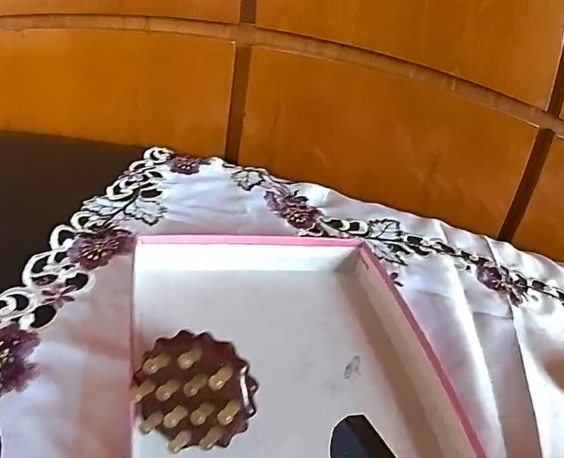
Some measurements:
What's the extra depth of the spot at pixel x=556, y=325 beyond the pink-rimmed tray at x=426, y=362, in mm? Number only. 131
If I drew a straight line from the spot at pixel x=444, y=140 to the brown pegged disc at x=195, y=402, how long would it be, in mm? Number only. 452
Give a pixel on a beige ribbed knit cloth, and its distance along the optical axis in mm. Not in view
Find the distance between the spot at pixel x=126, y=87 and the camera. Give it in mm. Number only. 547
How far does the spot at pixel x=48, y=304 lie from the point of view of this shot, in mm? Number only. 297
